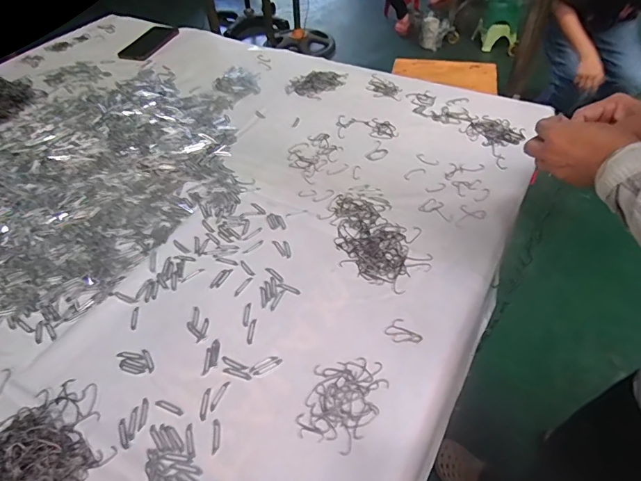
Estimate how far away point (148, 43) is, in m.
1.069
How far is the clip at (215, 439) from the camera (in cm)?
41.4
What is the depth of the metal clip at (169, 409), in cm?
43.8
